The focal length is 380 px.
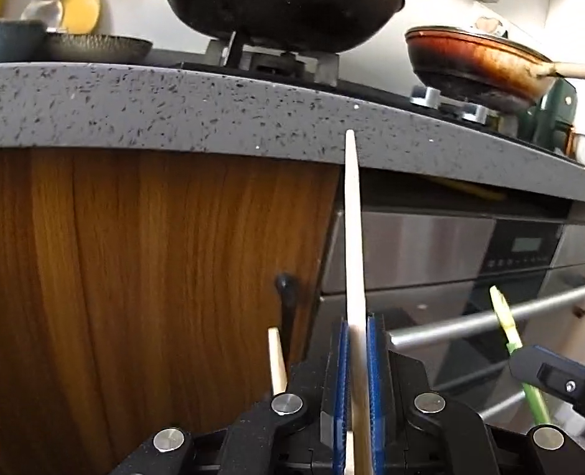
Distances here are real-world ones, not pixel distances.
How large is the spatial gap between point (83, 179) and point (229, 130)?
9.7 cm

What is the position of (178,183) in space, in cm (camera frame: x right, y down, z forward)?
(-7.3, -3.4, 23.6)

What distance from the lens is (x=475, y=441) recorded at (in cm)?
6.2

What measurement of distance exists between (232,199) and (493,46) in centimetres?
53.4

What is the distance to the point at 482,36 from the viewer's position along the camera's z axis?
0.52 m

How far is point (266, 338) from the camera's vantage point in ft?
1.03

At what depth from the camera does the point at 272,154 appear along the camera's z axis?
0.22 metres

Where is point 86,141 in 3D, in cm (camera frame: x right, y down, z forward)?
(-11.1, -4.9, 17.7)

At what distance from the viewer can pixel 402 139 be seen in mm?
252

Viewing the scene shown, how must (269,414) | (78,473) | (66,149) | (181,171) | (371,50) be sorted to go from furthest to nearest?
1. (371,50)
2. (78,473)
3. (181,171)
4. (66,149)
5. (269,414)

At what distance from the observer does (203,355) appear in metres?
0.30

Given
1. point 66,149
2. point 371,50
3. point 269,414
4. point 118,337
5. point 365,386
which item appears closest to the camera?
point 269,414

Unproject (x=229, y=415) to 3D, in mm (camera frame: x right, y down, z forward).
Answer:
(-65, 168, 336)

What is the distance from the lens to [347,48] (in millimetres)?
492

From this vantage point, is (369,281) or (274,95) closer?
(274,95)

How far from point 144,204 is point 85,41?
36.5 centimetres

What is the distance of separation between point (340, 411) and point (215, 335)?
22.8 centimetres

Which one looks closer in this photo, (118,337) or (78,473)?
(118,337)

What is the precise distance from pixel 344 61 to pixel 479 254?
0.62 meters

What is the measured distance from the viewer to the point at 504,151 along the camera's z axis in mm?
297

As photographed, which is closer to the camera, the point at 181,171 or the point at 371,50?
the point at 181,171

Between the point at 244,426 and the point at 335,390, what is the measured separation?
0.079 ft

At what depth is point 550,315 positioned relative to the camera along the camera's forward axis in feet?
1.81
